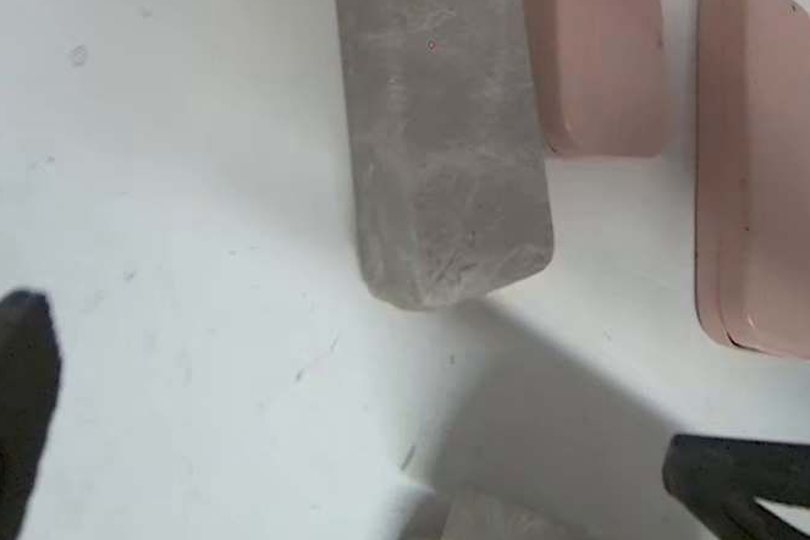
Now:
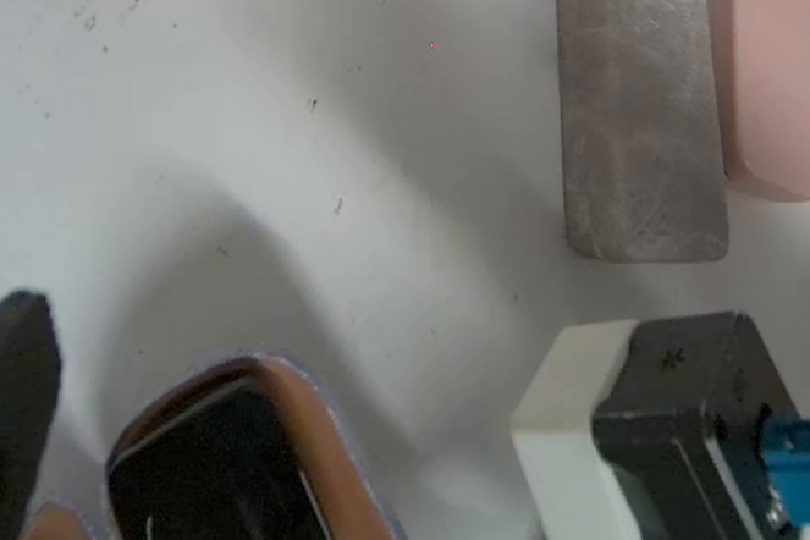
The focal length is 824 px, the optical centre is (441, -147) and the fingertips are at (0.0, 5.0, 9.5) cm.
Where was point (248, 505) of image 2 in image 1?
out of view
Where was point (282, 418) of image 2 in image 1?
out of view
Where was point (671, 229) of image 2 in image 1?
[479, 258]
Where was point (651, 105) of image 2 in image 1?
[449, 115]
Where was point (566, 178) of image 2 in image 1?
[358, 215]
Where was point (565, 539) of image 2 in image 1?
out of view
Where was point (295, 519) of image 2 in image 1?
out of view
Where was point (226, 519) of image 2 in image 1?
out of view
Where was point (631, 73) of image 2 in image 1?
[420, 83]
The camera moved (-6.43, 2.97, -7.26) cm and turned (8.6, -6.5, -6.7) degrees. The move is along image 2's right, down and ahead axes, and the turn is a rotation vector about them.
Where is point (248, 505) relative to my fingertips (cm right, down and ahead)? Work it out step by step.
In image 1: out of view, so can't triangulate
Depth ≈ 16.9 cm
Right of the camera ≈ -4.0 cm
Down from the camera ≈ 12.5 cm
From the fingertips = (right, down, depth) − fingertips = (-4.0, 12.5, 16.9) − (0.0, 5.0, 9.5) = (-4.0, 7.5, 7.4) cm
Between the fingers? no
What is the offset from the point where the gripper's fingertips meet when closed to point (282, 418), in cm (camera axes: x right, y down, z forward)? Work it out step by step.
In image 1: out of view, so can't triangulate
Depth ≈ 17.2 cm
Right of the camera ≈ -3.3 cm
Down from the camera ≈ 11.1 cm
From the fingertips = (right, down, depth) − fingertips = (-3.3, 11.1, 17.2) − (0.0, 5.0, 9.5) = (-3.3, 6.1, 7.7) cm
Between the fingers? no
